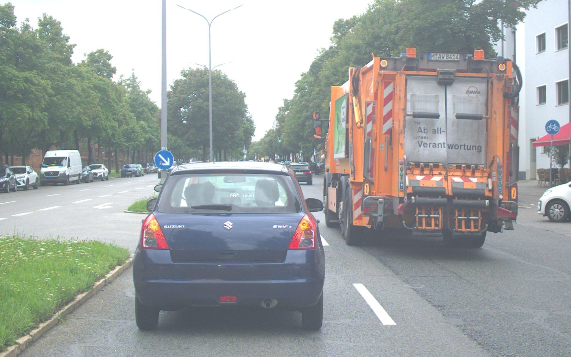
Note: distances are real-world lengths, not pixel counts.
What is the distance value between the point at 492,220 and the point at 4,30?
4913cm

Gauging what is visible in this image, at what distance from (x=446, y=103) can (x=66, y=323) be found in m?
8.11

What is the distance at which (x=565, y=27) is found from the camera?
54.4 metres

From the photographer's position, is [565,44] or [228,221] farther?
[565,44]

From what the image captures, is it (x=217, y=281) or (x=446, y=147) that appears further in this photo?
(x=446, y=147)

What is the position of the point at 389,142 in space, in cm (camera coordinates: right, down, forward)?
(164, -50, 1575)

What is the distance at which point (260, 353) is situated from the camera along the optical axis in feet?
26.7

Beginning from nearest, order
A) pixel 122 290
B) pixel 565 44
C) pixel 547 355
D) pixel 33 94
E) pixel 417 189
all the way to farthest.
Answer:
pixel 547 355
pixel 122 290
pixel 417 189
pixel 565 44
pixel 33 94

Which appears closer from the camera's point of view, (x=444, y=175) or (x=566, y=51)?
(x=444, y=175)

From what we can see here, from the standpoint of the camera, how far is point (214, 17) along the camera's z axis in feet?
196

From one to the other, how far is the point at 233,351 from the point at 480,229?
25.2 ft

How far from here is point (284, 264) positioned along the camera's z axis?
8667 mm

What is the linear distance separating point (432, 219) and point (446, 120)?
157 centimetres

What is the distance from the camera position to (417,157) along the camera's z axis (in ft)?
49.3

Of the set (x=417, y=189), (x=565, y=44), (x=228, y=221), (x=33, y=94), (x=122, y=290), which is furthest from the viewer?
(x=33, y=94)

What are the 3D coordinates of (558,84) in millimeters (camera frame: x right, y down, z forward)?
(15012, -4922, 55660)

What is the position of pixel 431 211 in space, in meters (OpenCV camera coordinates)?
(2.19, 0.55, 15.12)

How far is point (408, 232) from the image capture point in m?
17.6

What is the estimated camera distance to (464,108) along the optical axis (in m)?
15.6

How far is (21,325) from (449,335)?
3.66 m

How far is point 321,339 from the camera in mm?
8802

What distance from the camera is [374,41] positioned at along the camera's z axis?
206 ft

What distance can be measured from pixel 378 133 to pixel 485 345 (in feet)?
23.0
